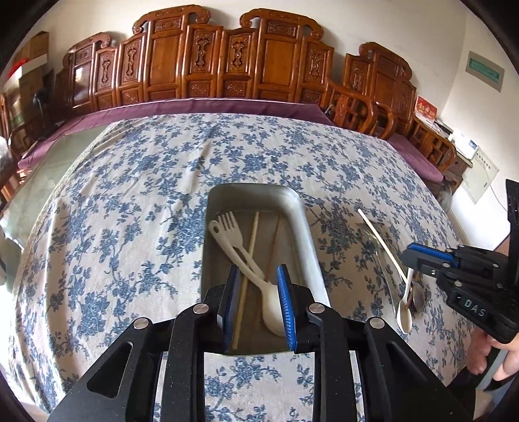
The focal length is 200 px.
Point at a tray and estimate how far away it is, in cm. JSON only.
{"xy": [274, 201], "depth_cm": 29.0}
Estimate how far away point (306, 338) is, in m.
0.068
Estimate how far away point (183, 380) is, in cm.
4.2
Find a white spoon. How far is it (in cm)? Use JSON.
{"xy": [404, 320], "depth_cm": 20.5}
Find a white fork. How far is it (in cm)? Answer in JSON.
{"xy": [231, 229], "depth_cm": 26.4}
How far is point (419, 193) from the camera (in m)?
0.446
